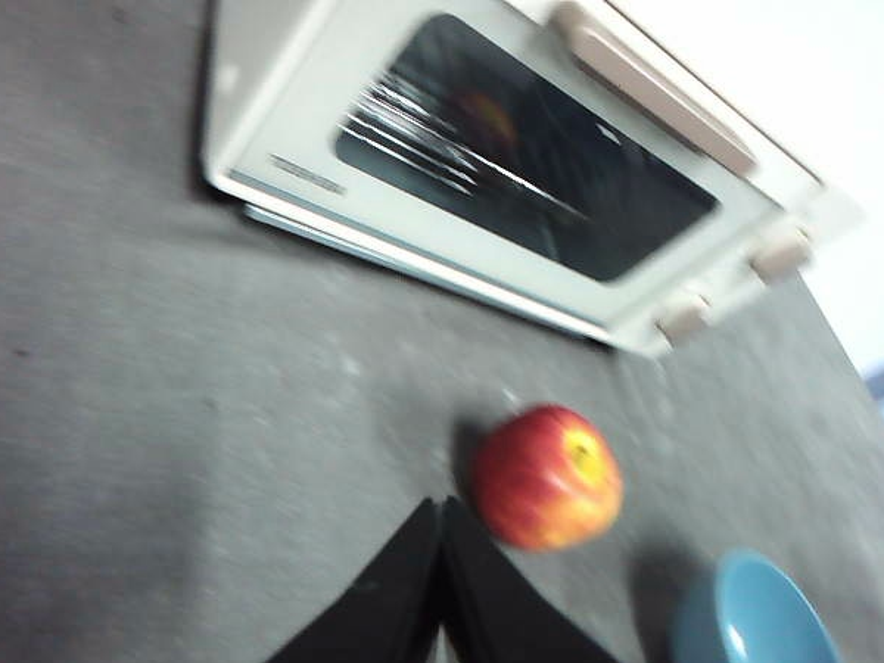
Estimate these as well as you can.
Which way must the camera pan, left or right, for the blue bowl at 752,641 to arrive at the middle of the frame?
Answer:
right
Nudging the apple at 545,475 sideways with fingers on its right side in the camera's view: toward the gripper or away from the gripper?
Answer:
toward the gripper
